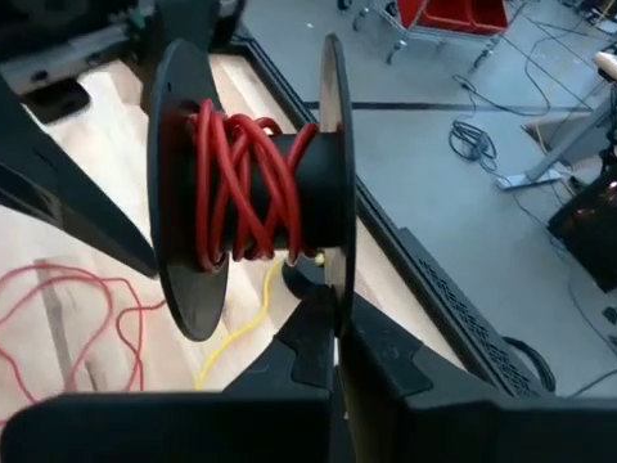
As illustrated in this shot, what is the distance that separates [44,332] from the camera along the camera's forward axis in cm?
31.0

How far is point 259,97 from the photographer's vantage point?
0.632m

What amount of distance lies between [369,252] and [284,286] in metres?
0.131

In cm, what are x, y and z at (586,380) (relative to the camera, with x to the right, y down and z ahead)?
(111.4, 59.5, 168.1)

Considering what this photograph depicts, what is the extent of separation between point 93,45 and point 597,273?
102.02 inches

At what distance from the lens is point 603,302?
2.069 meters

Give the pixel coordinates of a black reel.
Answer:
[256,193]

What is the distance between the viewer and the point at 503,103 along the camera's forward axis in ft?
10.623

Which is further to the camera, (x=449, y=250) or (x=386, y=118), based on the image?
(x=386, y=118)

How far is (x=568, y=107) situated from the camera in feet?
12.042

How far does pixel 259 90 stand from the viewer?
0.642 meters

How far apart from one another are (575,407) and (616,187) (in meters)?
2.554

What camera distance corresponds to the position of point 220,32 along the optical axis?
0.683 feet

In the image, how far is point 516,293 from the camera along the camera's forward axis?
186.3 cm

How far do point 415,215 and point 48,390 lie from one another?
1817 millimetres

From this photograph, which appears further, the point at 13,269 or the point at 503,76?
the point at 503,76

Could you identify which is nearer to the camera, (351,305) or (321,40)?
(351,305)

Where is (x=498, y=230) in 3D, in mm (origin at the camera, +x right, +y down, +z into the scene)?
(958, -3, 2129)
